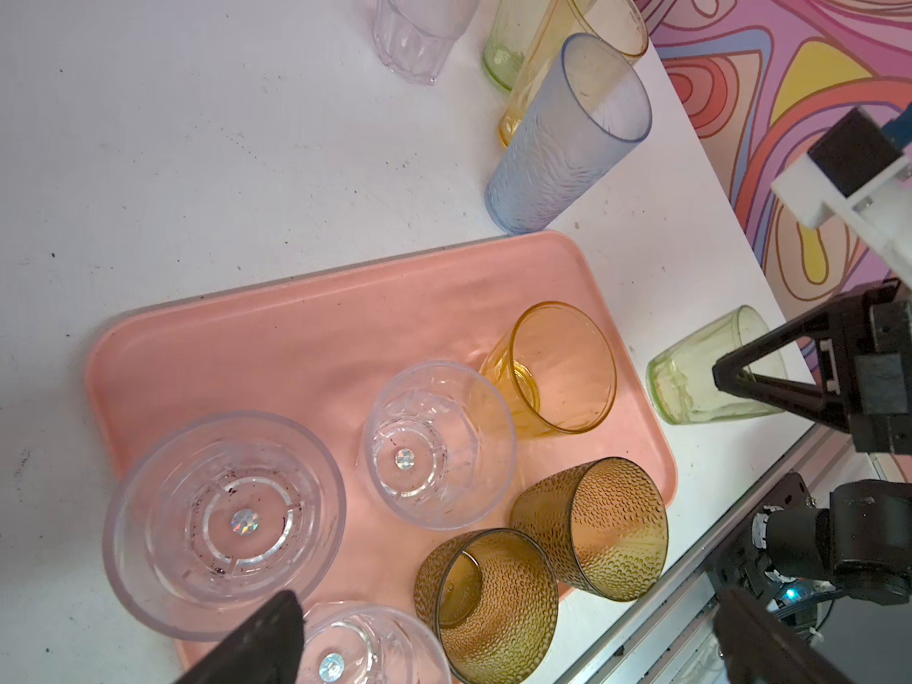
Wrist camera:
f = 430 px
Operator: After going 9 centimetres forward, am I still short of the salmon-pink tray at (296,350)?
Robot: yep
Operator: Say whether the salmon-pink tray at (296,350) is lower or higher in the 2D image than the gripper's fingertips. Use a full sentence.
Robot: In the 2D image, the salmon-pink tray at (296,350) appears higher than the gripper's fingertips.
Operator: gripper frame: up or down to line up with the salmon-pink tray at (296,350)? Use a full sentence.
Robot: In the gripper frame, pointing straight at the salmon-pink tray at (296,350) requires the gripper to move down.
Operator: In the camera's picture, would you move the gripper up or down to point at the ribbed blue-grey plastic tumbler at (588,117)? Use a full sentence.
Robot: In the wrist camera image, pointing straight at the ribbed blue-grey plastic tumbler at (588,117) requires the gripper to move up.
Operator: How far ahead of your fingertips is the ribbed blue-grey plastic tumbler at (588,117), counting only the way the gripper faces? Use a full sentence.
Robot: In the gripper's forward direction, the gap from the tips to the ribbed blue-grey plastic tumbler at (588,117) measures 26.1 centimetres.
